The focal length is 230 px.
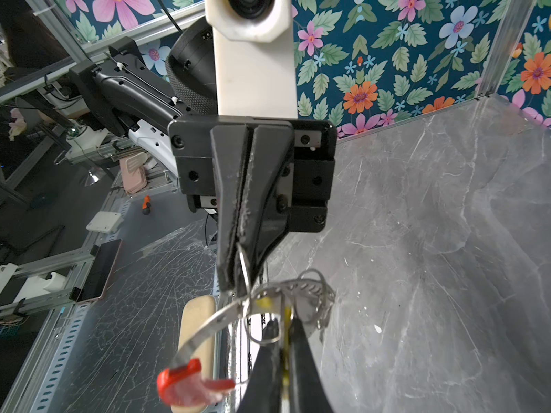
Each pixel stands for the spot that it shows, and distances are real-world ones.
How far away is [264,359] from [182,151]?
0.116m

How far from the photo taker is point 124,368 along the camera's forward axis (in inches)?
19.16

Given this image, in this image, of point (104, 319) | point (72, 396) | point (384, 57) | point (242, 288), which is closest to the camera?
point (242, 288)

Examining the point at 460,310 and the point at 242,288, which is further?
the point at 460,310

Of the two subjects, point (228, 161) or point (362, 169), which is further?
point (362, 169)

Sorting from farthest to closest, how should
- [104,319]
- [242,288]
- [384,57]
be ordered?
[384,57] → [104,319] → [242,288]

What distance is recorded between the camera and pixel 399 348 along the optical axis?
377mm

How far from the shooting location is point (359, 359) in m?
0.384

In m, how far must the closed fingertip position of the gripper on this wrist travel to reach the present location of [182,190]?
0.107

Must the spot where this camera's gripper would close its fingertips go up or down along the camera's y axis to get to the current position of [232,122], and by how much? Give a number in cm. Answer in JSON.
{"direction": "up", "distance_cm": 9.3}

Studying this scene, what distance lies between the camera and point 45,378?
1.729 ft

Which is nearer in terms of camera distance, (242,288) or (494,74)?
(242,288)

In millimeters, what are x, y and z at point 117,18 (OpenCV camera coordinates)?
(-346, -387, 510)

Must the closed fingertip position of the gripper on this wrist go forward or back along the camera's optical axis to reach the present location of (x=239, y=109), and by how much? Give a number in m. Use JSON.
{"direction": "forward", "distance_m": 0.046}

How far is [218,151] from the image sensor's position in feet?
0.379

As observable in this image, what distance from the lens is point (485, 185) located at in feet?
1.613

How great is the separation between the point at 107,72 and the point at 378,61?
2.076 ft

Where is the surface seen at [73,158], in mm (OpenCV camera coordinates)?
(-945, -211, 1114)

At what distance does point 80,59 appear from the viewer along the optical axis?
1.754 feet

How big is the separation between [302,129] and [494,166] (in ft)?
1.990

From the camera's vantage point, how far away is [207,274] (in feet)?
1.821

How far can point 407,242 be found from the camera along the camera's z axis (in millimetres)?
470

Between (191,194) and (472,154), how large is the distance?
671mm

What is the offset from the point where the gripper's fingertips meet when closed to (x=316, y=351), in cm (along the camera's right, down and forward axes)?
(7.0, 18.8, 31.3)

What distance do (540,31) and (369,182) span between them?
51.3cm

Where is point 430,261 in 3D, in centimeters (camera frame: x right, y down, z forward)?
(29.6, 9.7, 43.8)

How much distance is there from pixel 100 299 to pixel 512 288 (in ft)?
2.846
